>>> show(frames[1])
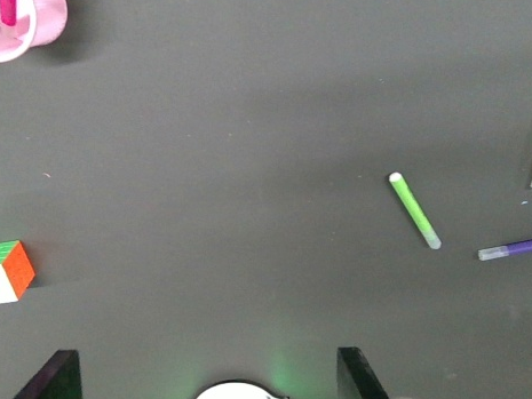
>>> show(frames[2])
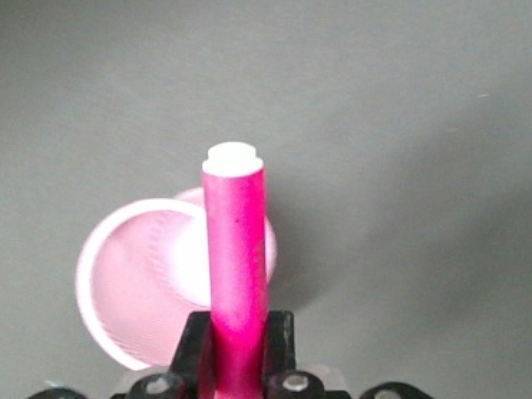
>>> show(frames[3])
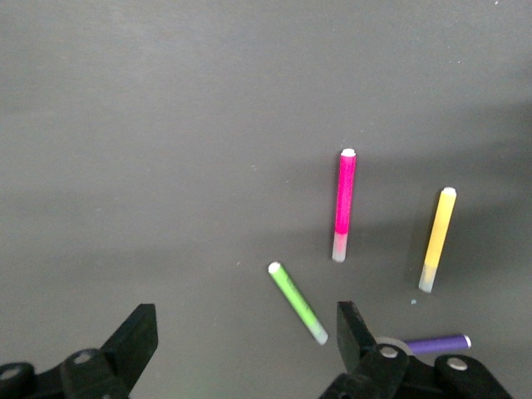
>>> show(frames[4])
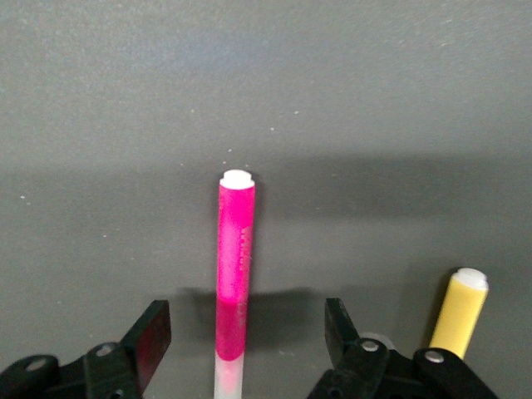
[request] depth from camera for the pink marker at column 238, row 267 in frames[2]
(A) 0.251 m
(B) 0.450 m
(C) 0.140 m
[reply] (C)
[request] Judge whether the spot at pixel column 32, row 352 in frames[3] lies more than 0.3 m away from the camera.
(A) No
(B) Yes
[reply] (B)
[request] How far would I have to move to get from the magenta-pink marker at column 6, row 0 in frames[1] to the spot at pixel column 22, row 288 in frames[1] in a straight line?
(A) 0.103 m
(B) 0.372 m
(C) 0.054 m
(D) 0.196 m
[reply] (B)
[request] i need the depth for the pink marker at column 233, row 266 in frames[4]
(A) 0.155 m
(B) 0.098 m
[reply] (A)
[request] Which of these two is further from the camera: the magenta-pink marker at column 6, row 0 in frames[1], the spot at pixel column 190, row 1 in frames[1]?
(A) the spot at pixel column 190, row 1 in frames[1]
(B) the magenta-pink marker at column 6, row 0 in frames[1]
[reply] (A)
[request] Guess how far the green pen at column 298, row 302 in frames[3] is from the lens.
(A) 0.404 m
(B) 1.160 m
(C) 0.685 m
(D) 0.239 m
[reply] (A)
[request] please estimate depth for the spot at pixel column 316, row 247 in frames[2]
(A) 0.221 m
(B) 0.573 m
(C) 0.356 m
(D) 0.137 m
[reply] (C)
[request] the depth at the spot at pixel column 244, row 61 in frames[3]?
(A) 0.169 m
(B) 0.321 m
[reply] (B)
